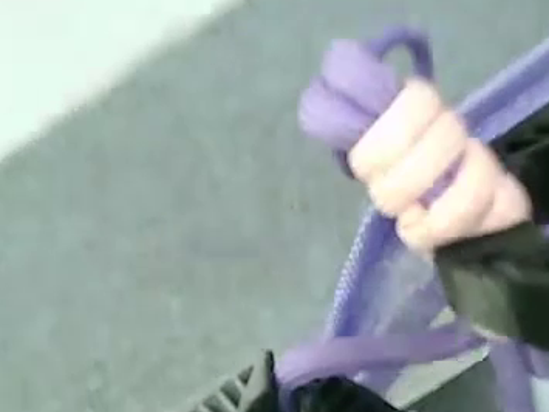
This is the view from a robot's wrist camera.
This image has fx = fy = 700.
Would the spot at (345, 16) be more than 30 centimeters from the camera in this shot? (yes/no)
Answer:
Yes
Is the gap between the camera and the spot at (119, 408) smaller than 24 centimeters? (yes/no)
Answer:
No
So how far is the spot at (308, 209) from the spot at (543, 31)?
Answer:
~22 centimeters
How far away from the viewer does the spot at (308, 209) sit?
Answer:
~41 centimeters
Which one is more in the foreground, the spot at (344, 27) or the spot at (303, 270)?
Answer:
The spot at (303, 270)
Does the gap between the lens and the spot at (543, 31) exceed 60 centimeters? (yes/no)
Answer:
No
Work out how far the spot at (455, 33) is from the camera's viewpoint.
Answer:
~50 centimeters
